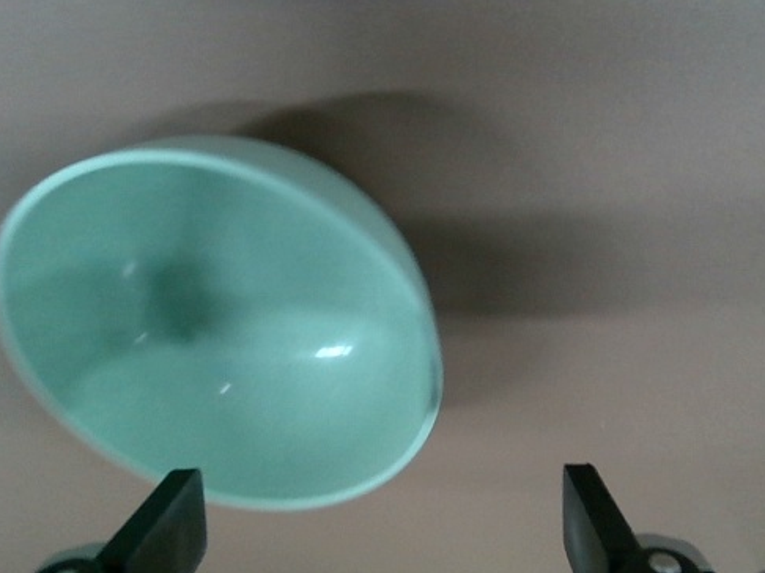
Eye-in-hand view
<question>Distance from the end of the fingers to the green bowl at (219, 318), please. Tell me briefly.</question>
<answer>I estimate 10.1 cm.</answer>
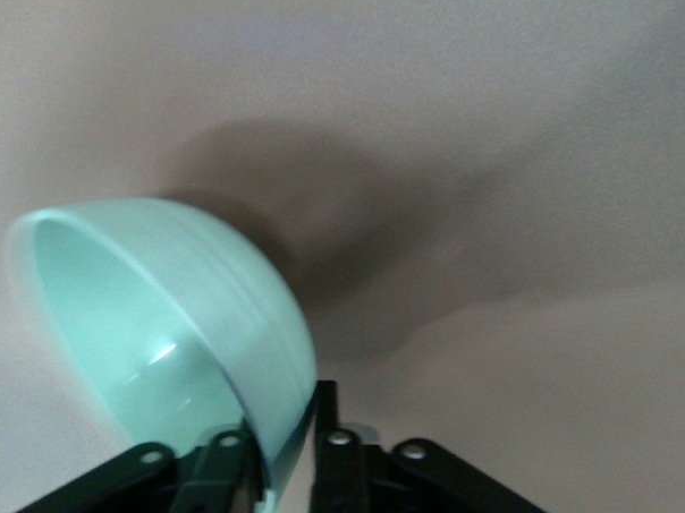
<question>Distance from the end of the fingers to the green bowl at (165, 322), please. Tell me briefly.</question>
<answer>I estimate 8.1 cm.</answer>
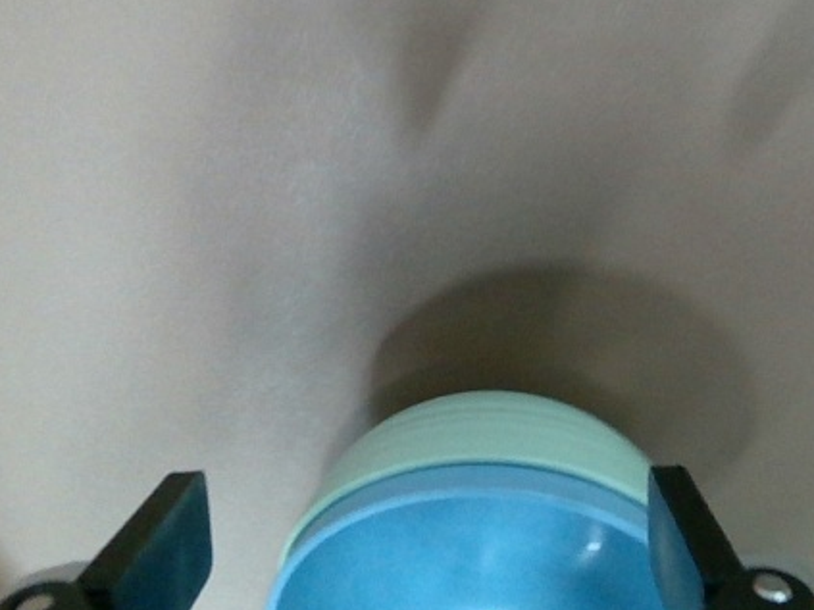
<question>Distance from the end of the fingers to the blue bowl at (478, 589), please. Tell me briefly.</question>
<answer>I estimate 12.8 cm.</answer>
